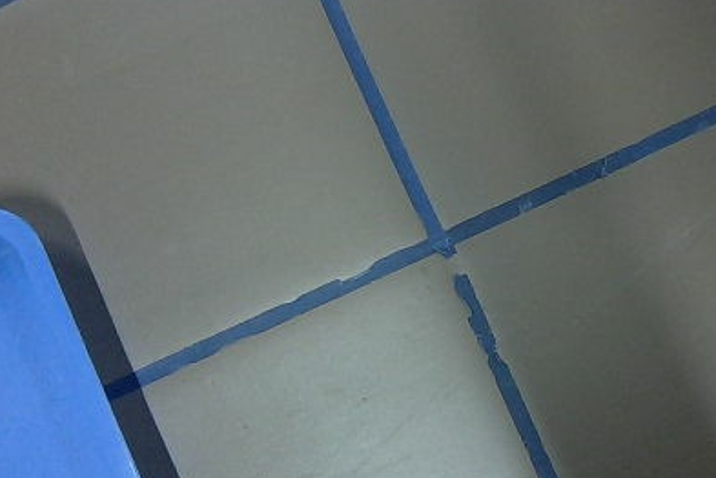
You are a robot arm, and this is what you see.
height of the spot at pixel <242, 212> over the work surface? 0mm
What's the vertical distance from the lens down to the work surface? 487mm
